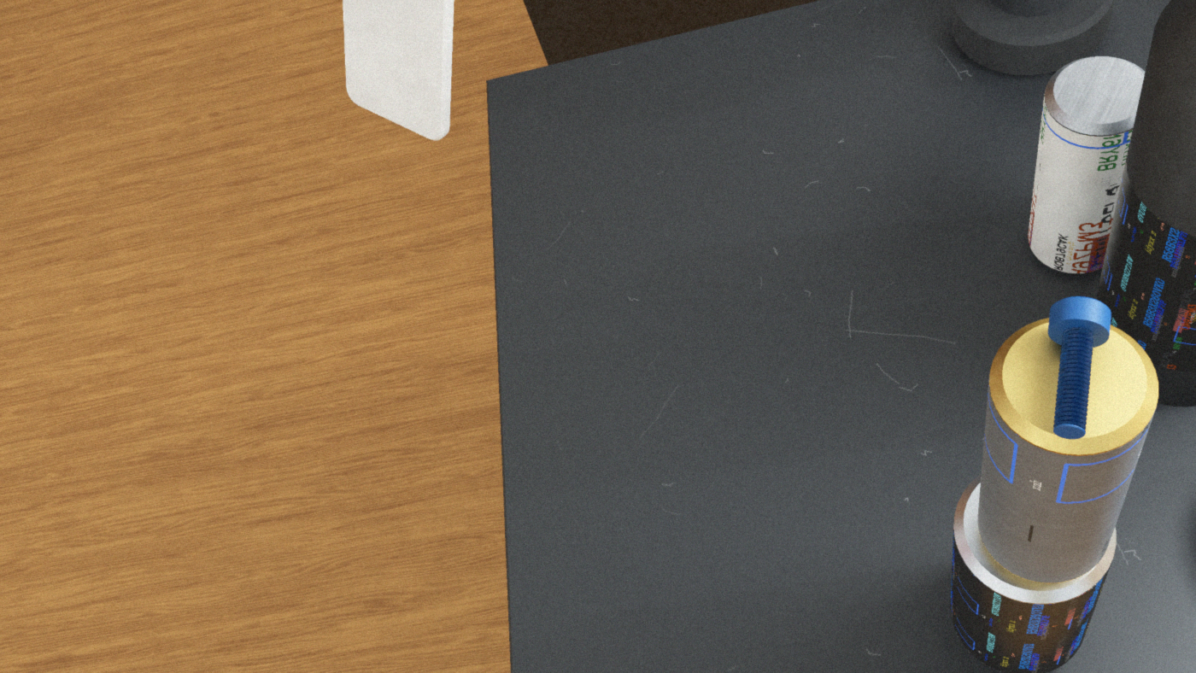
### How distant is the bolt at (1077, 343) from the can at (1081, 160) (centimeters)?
26.1 centimetres

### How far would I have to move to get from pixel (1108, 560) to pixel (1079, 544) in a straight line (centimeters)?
5.3 centimetres

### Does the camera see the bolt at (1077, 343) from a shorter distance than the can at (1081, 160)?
yes

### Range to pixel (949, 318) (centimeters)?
70.0 centimetres

